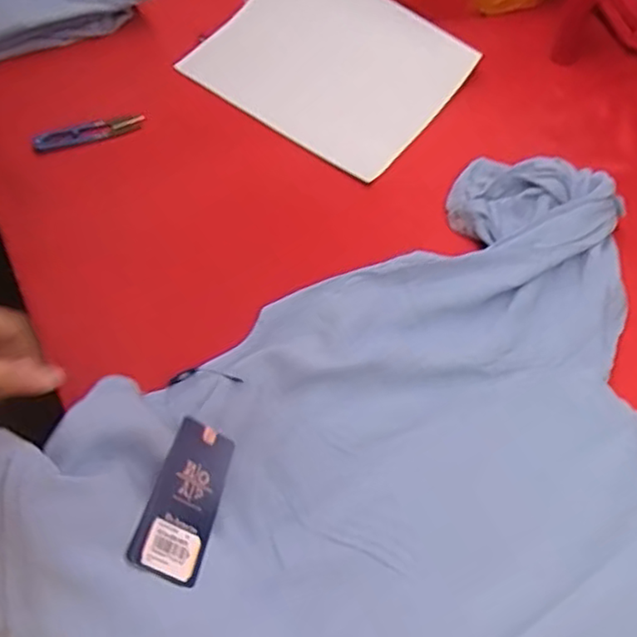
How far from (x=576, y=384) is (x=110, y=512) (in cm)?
36.7

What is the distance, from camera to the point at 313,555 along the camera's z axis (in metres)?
0.47

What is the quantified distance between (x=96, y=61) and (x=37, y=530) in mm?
511

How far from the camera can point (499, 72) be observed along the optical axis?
2.329ft

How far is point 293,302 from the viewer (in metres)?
0.57

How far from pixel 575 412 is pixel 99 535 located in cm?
36.6

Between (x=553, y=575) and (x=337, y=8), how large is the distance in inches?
23.46

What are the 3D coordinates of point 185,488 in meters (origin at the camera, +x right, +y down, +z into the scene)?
(-0.090, 0.117, 0.457)

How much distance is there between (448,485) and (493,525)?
0.146 feet

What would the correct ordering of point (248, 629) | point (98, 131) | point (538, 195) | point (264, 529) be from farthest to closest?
point (98, 131) → point (538, 195) → point (264, 529) → point (248, 629)

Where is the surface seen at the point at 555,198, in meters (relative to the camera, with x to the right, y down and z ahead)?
(0.215, -0.109, 0.592)

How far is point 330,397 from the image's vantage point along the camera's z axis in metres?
0.52

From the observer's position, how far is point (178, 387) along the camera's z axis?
531mm

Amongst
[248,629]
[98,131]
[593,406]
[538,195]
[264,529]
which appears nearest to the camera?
[248,629]

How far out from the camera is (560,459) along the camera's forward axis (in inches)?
20.09

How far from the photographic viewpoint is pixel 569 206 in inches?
22.99

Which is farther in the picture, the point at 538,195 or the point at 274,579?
the point at 538,195

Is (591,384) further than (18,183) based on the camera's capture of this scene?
No

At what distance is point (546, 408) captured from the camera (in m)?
0.53

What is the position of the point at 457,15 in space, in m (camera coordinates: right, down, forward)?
(0.156, -0.337, 0.742)

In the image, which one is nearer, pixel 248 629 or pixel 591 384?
pixel 248 629

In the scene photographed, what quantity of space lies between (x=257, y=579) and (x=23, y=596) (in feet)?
0.47

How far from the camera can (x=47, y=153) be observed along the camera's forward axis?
26.27 inches
